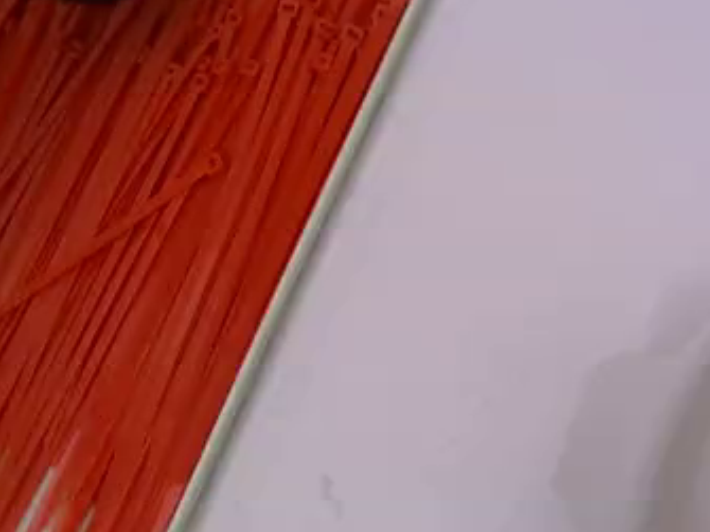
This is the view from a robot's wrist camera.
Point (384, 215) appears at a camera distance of 14.3 in.
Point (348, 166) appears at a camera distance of 14.6 in.
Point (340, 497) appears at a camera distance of 13.0 in.
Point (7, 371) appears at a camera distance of 15.5 in.
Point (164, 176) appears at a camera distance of 15.7 in.
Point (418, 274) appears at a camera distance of 13.7 in.
